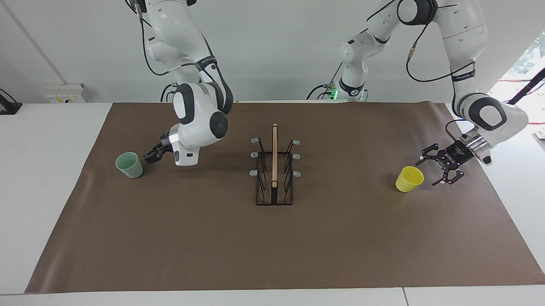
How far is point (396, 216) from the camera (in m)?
0.919
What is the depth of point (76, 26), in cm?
154.0
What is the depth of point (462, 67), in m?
0.880
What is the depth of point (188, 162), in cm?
77.1
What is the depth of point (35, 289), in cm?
77.2
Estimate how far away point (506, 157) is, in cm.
110.2
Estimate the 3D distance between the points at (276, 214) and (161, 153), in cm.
43.3
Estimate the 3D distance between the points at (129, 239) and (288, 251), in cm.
52.4
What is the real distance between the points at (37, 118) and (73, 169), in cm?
37.3
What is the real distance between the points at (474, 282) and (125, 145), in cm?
133.4
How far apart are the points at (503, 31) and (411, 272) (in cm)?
178.6
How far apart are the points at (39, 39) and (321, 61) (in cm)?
176.4
